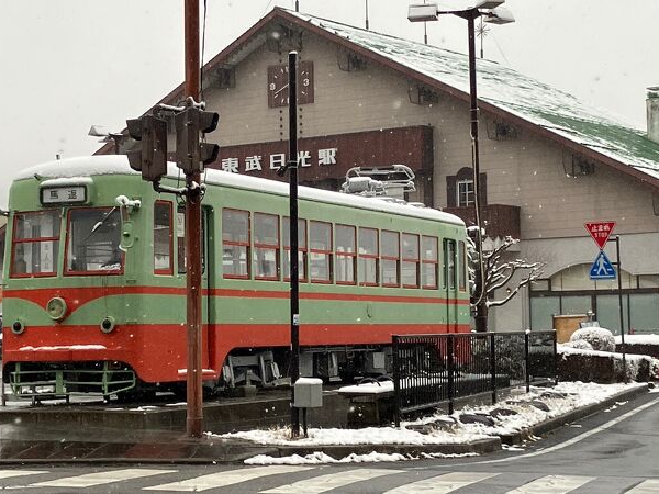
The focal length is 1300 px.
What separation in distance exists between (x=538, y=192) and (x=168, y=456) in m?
31.7

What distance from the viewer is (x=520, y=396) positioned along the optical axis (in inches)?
873

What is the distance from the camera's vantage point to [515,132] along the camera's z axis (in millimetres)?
45059

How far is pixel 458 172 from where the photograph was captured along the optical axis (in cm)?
4658

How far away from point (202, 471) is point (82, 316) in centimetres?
565

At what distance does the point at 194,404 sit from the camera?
15.9 m

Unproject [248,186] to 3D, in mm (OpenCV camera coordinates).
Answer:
(-1307, -987, 20963)

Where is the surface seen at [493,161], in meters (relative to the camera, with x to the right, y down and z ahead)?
(5.81, -3.01, 45.84)

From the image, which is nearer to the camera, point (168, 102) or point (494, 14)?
point (494, 14)

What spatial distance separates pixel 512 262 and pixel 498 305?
2023 millimetres

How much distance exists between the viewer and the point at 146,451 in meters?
14.9

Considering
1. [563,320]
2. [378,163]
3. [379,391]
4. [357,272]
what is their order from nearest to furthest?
[379,391] < [357,272] < [563,320] < [378,163]

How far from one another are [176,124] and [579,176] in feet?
98.6

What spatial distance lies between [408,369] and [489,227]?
2696cm

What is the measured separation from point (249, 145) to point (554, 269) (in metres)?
12.8

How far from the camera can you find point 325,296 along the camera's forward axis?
76.3 ft

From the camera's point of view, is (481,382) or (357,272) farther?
(357,272)

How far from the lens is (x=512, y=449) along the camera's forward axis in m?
17.0

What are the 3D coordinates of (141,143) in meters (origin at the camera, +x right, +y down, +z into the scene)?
(-2.26, -1.24, 15.51)

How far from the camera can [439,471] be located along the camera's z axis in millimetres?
13802

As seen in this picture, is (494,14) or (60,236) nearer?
(60,236)

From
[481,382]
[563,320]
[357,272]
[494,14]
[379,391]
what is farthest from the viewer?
[563,320]

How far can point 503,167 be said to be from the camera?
45526mm
